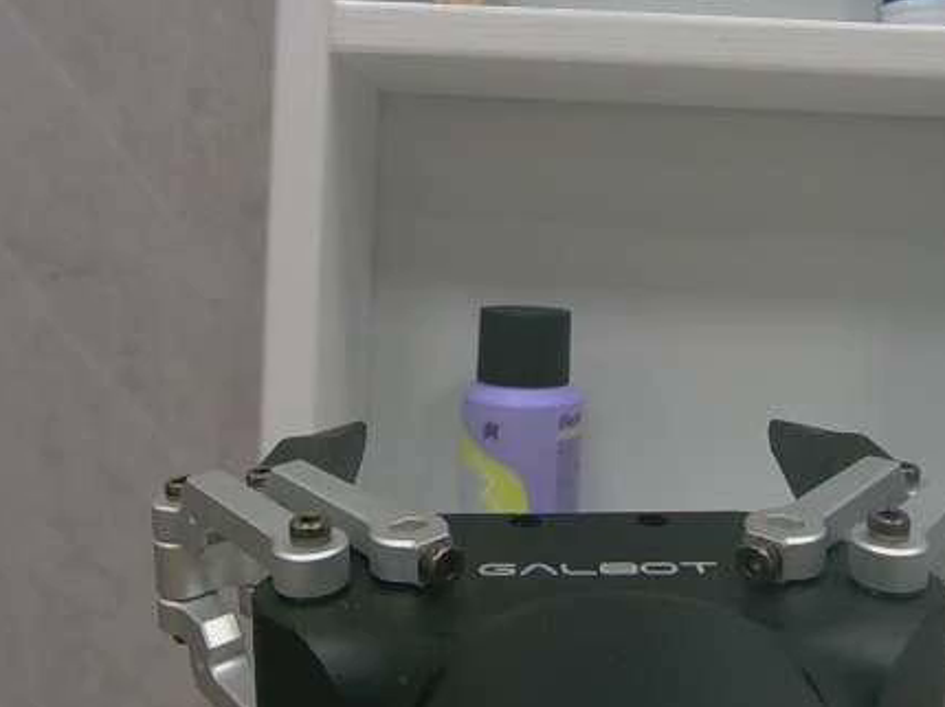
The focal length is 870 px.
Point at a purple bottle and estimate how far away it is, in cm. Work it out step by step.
Pixel: (524, 409)
Edges: (462, 406), (581, 412)
Span in the image = sqrt((581 - 462)^2 + (412 - 406)^2) = 119 px
Actual span ≈ 4.3 cm
Depth = focal length * actual span / span in the image = 870 * 4.3 / 119 = 31.4 cm
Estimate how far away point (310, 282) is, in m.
0.28
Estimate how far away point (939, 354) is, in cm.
37.4
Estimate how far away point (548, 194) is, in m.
0.38
